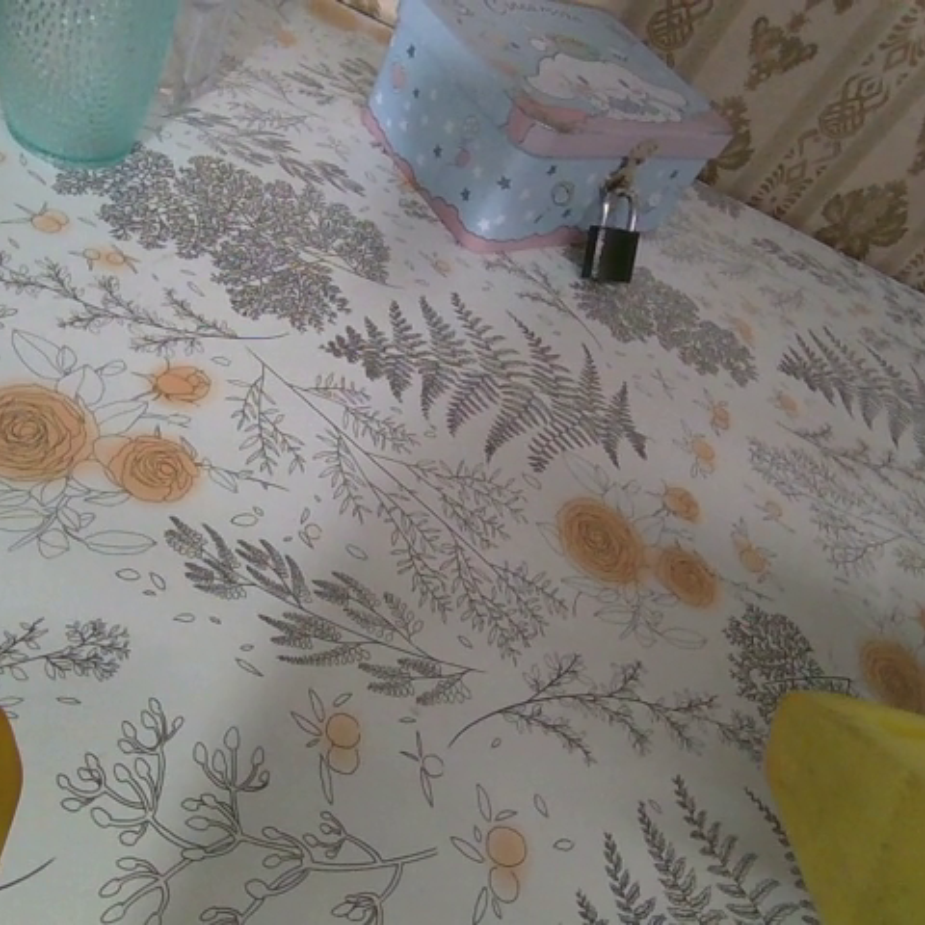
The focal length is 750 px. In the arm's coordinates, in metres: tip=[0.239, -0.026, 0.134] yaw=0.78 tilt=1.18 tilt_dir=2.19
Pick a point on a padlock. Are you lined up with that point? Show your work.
Padlock: pixel (611, 249)
Spot straight below the gripper: (206, 904)
Error right in the picture ≈ 0.171 m
Error up in the picture ≈ 0.319 m
Picture right, in the arm's axes = (cos(yaw), sin(yaw)) = (cos(0.78), sin(0.78)) = (0.711, 0.703)
Picture up, in the arm's axes = (-sin(yaw), cos(yaw)) = (-0.703, 0.711)
Move = error right · picture right + error up · picture up = 0.171 · (0.711, 0.703) + 0.319 · (-0.703, 0.711) = (-0.103, 0.347) m
New position = tip + move = (0.239, -0.026) + (-0.103, 0.347) = (0.136, 0.321) m
Distance to move = √((-0.103)² + 0.347²) = 0.362 m
Lined up (within 0.02 m)? 0.362 ≥ 0.02, so no
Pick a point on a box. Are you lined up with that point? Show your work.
Box: pixel (509, 105)
Spot straight below the gripper: (206, 904)
Error right in the picture ≈ 0.079 m
Error up in the picture ≈ 0.313 m
Picture right, in the arm's axes = (cos(yaw), sin(yaw)) = (cos(0.78), sin(0.78)) = (0.711, 0.703)
Picture up, in the arm's axes = (-sin(yaw), cos(yaw)) = (-0.703, 0.711)
Move = error right · picture right + error up · picture up = 0.079 · (0.711, 0.703) + 0.313 · (-0.703, 0.711) = (-0.164, 0.278) m
New position = tip + move = (0.239, -0.026) + (-0.164, 0.278) = (0.075, 0.252) m
Distance to move = √((-0.164)² + 0.278²) = 0.323 m
Lined up (within 0.02 m)? 0.323 ≥ 0.02, so no
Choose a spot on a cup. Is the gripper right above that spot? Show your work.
Cup: pixel (76, 62)
Spot straight below the gripper: (206, 904)
Error right in the picture ≈ -0.099 m
Error up in the picture ≈ 0.261 m
Picture right, in the arm's axes = (cos(yaw), sin(yaw)) = (cos(0.78), sin(0.78)) = (0.711, 0.703)
Picture up, in the arm's axes = (-sin(yaw), cos(yaw)) = (-0.703, 0.711)
Move = error right · picture right + error up · picture up = -0.099 · (0.711, 0.703) + 0.261 · (-0.703, 0.711) = (-0.254, 0.116) m
New position = tip + move = (0.239, -0.026) + (-0.254, 0.116) = (-0.015, 0.090) m
Distance to move = √((-0.254)² + 0.116²) = 0.279 m
Lined up (within 0.02 m)? 0.279 ≥ 0.02, so no
